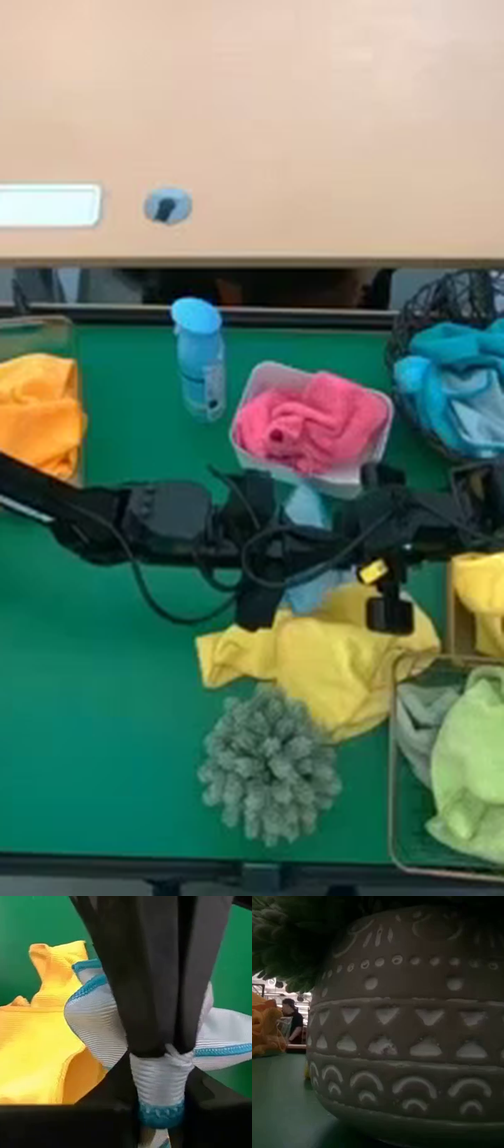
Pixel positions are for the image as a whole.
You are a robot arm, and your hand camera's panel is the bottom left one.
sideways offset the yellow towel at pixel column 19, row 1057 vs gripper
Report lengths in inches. Left by 4.0 inches.
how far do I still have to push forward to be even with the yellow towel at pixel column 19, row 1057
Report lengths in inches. Approximately 3.0 inches.
